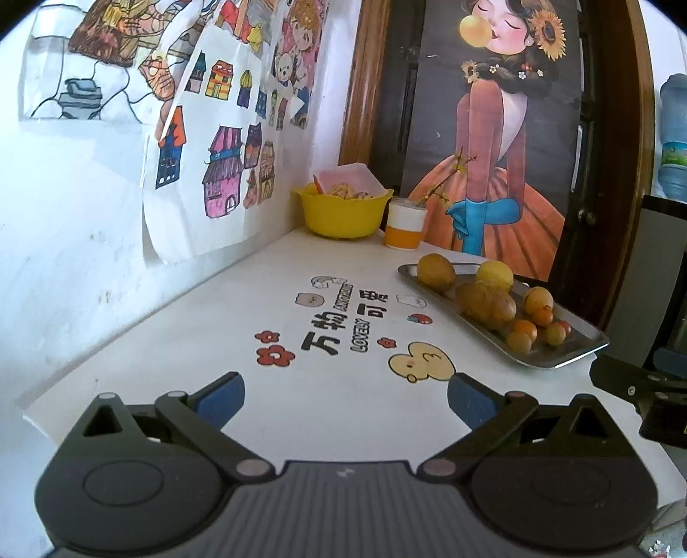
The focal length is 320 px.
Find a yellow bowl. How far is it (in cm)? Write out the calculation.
Pixel: (330, 216)
Edges: (303, 209), (382, 215)
Size in pixels = √((382 - 303)² + (215 - 209)²) = 79 px
Actual size ≈ 16.7 cm
Depth = focal length · actual size / size in pixels = 320 · 16.7 / 79 = 67.6 cm
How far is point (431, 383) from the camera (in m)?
0.244
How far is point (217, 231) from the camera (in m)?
0.357
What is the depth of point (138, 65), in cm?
16.3
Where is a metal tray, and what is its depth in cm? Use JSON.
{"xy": [585, 340], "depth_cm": 33.7}
